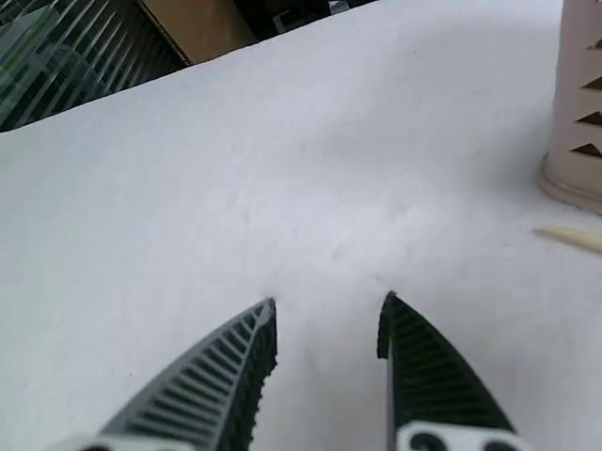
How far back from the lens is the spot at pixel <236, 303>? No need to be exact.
I'd estimate 9 inches.
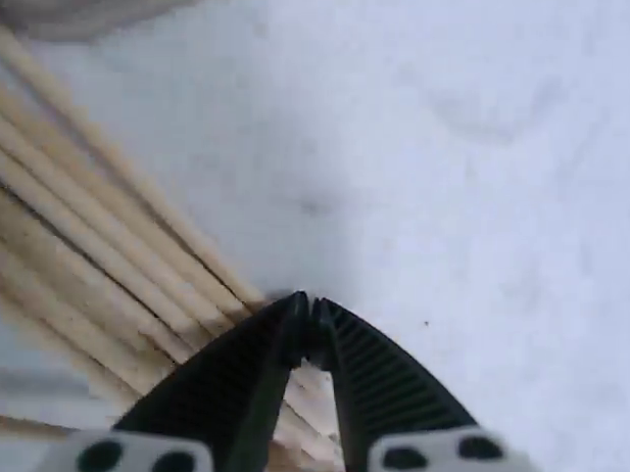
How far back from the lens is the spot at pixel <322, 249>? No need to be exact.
I'd estimate 5 inches.
